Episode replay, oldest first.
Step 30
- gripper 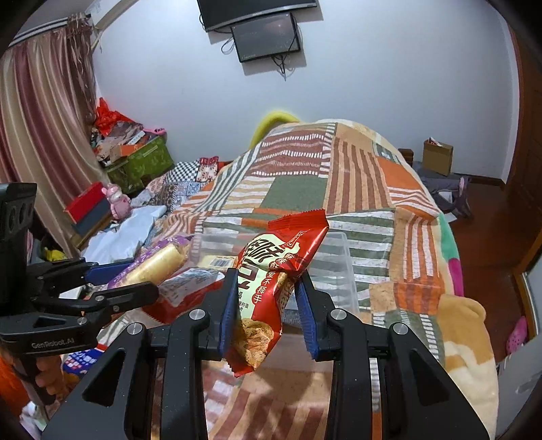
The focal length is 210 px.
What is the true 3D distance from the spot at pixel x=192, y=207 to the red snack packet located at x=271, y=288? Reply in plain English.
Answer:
About 17.4 inches.
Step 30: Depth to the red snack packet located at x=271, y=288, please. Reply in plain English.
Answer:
That's 4.1 inches.
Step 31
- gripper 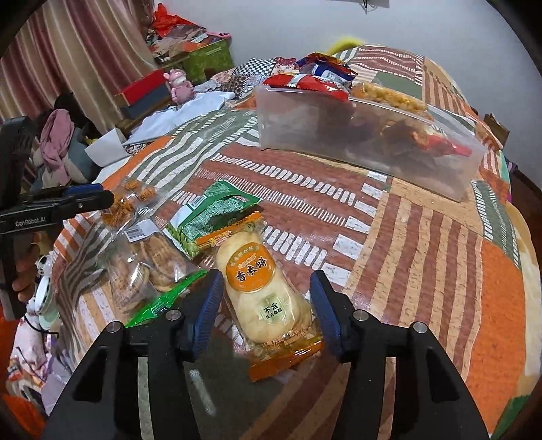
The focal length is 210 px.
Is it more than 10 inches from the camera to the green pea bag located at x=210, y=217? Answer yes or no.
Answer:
no
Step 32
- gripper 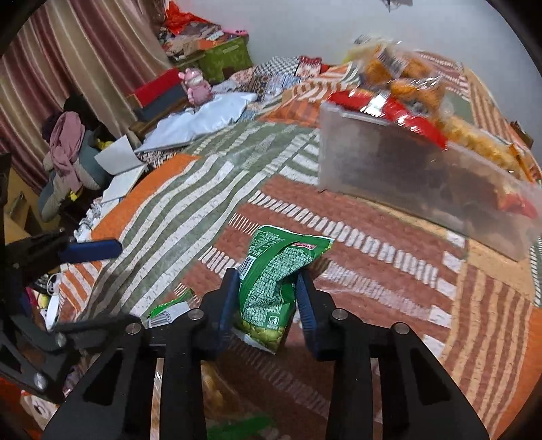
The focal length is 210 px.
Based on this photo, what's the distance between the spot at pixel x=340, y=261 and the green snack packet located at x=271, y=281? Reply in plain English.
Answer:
~2.4 inches
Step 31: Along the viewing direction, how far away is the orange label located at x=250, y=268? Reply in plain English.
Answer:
Roughly 4.4 inches from the viewpoint.
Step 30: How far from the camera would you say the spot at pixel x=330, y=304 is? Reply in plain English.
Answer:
The camera is 3.4 inches from the spot at pixel x=330, y=304.
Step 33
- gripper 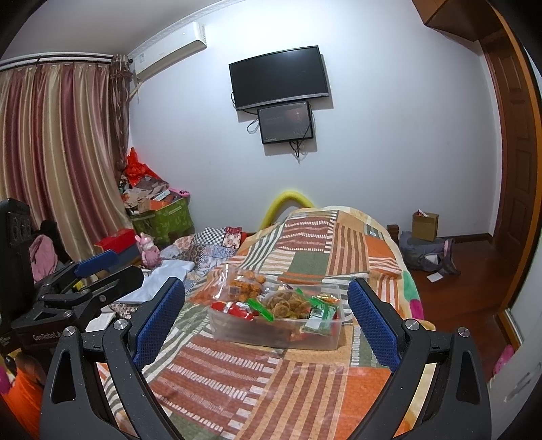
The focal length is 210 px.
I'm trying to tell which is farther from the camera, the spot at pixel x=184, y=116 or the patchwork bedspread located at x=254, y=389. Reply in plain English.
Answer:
The spot at pixel x=184, y=116, I'd say.
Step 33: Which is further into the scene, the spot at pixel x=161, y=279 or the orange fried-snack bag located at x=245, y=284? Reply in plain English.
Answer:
It would be the spot at pixel x=161, y=279.
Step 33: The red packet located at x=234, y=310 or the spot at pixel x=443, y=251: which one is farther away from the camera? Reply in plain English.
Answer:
The more distant is the spot at pixel x=443, y=251.
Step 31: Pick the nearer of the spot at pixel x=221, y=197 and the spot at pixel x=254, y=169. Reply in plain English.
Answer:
The spot at pixel x=221, y=197 sits closer.
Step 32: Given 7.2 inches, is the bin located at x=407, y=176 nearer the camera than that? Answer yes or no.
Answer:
yes
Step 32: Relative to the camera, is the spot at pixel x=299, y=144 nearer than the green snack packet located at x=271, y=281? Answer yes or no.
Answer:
no
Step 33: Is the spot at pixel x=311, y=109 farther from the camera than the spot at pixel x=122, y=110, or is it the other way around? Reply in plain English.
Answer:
That's the spot at pixel x=122, y=110.
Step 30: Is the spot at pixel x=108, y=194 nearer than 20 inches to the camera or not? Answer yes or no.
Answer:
no
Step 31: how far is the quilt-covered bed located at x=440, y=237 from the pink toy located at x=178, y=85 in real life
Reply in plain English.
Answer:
Best guess: 44.9 inches.
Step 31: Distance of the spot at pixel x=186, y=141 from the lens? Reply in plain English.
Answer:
I'd say 11.2 inches.
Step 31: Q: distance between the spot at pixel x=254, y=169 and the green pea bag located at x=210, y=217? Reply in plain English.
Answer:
That's roughly 3.4 inches.
